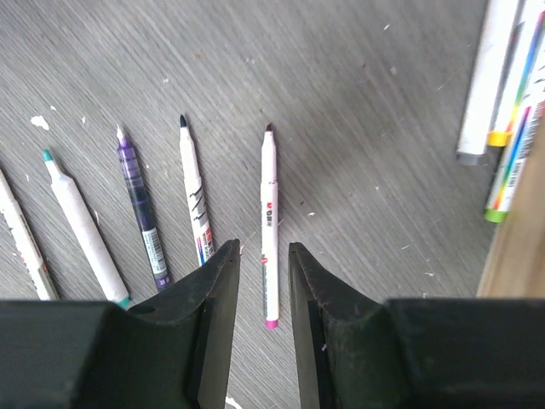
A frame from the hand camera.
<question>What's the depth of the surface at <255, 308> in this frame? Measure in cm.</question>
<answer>23.0 cm</answer>
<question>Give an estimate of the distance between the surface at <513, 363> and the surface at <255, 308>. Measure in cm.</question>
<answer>20.9 cm</answer>
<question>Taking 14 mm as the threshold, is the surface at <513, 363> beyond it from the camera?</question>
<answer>Yep</answer>
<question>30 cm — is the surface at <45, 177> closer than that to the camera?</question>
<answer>Yep</answer>
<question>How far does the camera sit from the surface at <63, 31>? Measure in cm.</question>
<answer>18.0 cm</answer>
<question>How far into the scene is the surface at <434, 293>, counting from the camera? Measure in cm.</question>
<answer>21.7 cm</answer>
